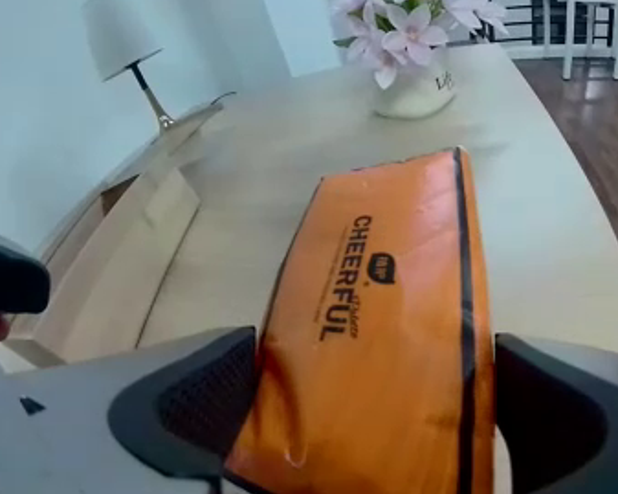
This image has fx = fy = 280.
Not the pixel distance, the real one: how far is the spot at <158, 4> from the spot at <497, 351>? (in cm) 123.3 centimeters
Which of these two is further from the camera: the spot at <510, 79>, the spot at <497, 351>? the spot at <510, 79>
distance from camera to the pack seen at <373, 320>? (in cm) 7.6 centimeters
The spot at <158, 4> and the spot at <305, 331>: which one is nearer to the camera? the spot at <305, 331>
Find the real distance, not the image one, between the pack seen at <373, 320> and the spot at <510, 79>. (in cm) 43.0 centimeters
